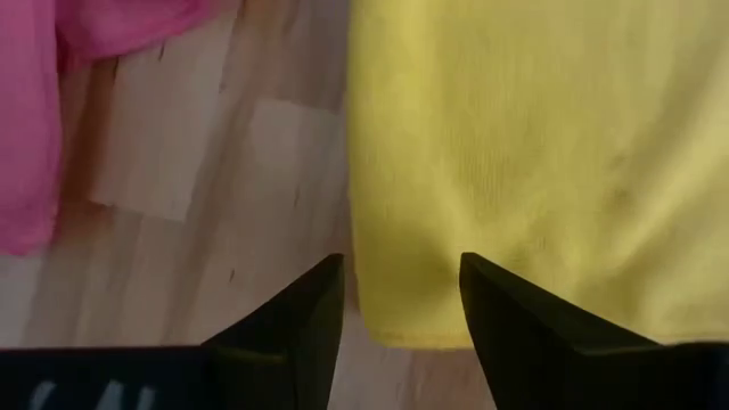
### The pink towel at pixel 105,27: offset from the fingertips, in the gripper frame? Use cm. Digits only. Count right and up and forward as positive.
-10.1, 6.9, 4.3

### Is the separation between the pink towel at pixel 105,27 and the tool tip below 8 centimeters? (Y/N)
N.

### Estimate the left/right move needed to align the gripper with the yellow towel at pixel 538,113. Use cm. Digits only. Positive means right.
5.0

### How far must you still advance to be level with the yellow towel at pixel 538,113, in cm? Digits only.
4.0

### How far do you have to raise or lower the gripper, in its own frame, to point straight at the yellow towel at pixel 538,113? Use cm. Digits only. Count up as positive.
4.1

